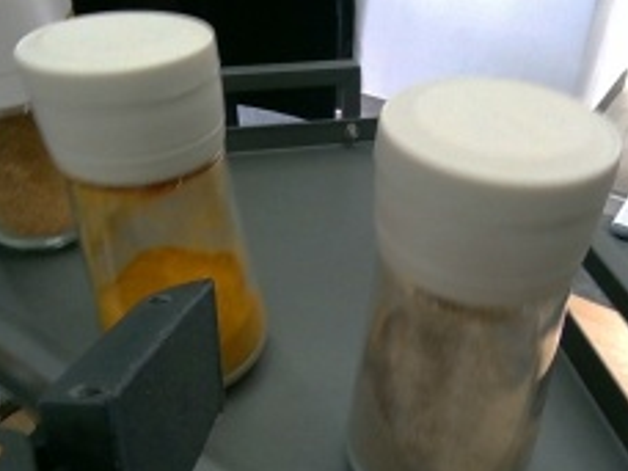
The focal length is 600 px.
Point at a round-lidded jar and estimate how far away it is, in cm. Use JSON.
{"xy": [122, 81], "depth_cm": 15.6}
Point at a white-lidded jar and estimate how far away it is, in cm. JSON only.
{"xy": [494, 155], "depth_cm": 13.1}
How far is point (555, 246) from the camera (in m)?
0.135
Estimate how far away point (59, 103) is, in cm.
16.0
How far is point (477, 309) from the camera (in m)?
0.145
